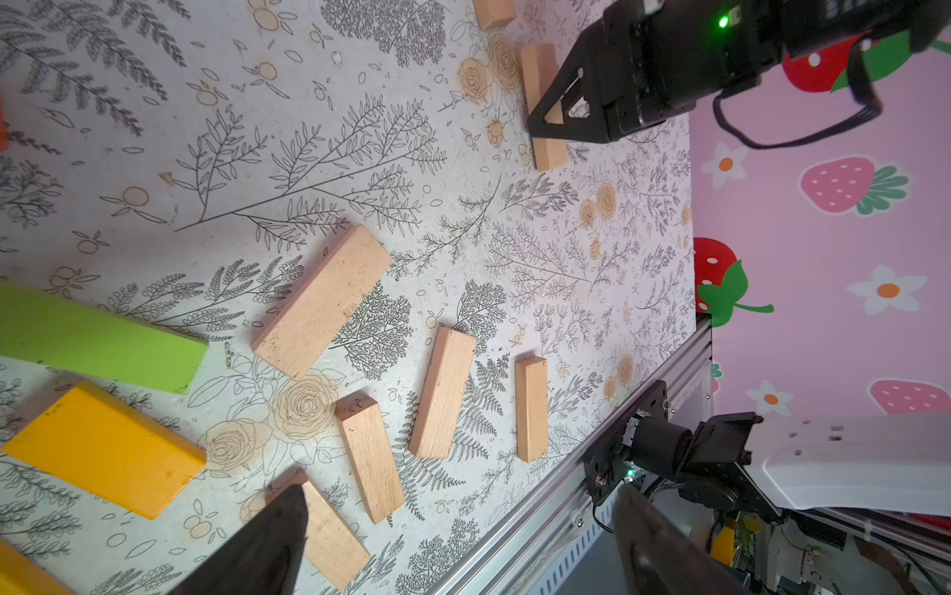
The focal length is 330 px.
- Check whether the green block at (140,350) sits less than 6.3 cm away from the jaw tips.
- no
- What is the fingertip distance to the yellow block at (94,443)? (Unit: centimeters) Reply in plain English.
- Straight-line range from the fingertips to the yellow block at (94,443): 16.2 cm.
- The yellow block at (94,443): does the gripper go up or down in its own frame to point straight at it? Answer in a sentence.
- To aim directly at the yellow block at (94,443), the end effector must shift, in its own frame, down.
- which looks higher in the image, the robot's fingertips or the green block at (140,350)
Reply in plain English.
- The green block at (140,350) is higher in the image.
